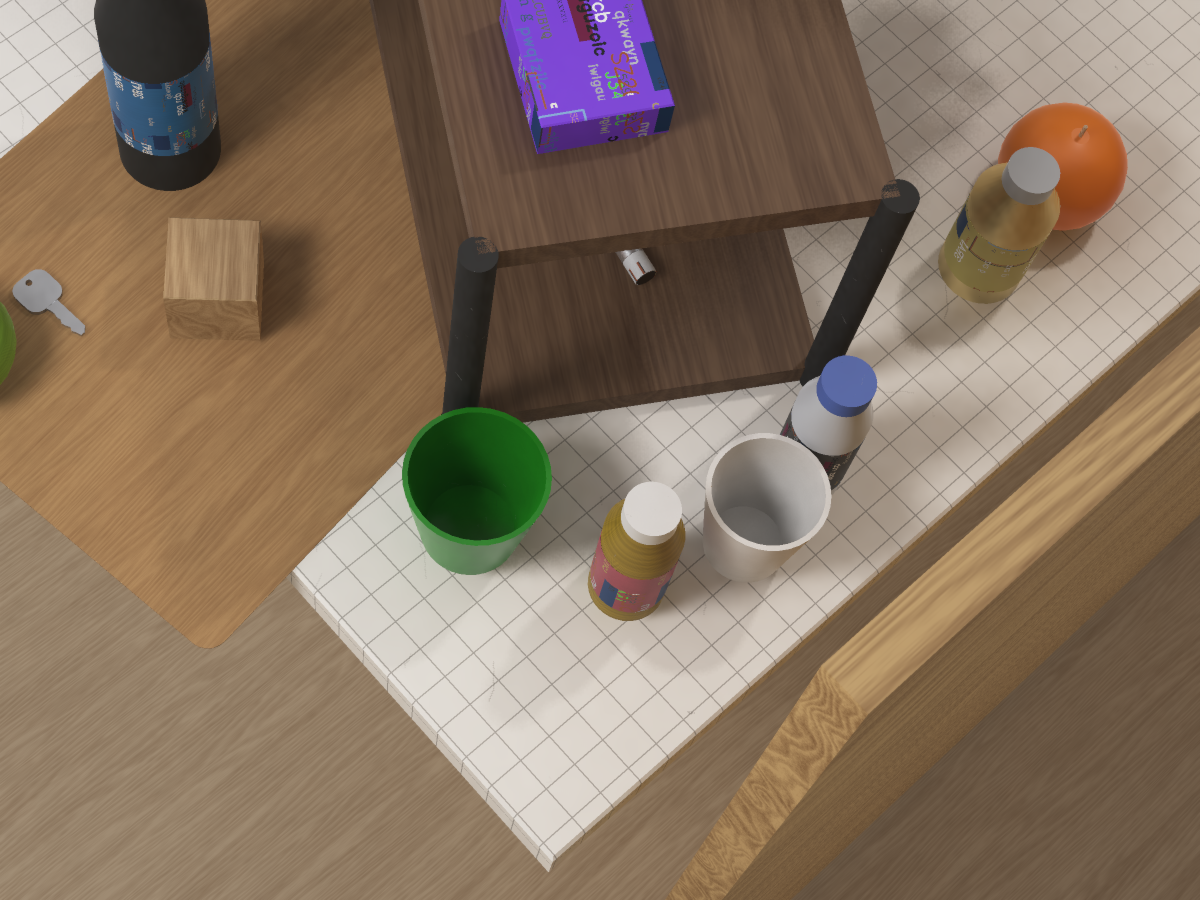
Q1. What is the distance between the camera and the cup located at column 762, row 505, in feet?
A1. Somewhere near 4.0 feet.

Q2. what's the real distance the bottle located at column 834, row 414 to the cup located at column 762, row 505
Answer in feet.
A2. Around 0.3 feet, point to point.

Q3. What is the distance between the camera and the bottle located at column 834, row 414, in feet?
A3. That's 3.7 feet.

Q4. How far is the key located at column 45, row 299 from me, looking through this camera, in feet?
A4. About 4.0 feet from the camera.

